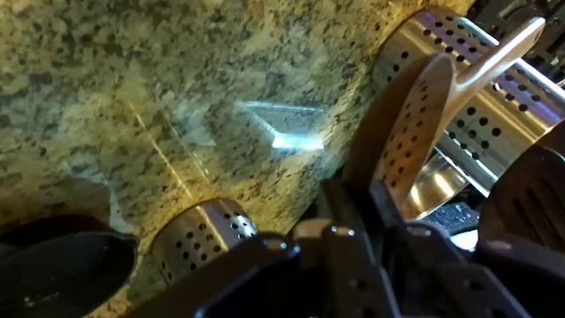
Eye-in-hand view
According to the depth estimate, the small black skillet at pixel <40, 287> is 0.43 m from the camera.
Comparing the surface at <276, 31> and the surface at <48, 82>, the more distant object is the surface at <276, 31>.
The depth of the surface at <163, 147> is 0.41 m.
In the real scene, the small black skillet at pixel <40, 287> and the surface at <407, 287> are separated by 0.41 m, point to point.
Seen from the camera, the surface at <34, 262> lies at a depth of 0.40 m.
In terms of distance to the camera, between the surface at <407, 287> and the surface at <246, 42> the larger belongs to the surface at <246, 42>.
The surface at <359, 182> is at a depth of 0.17 m.
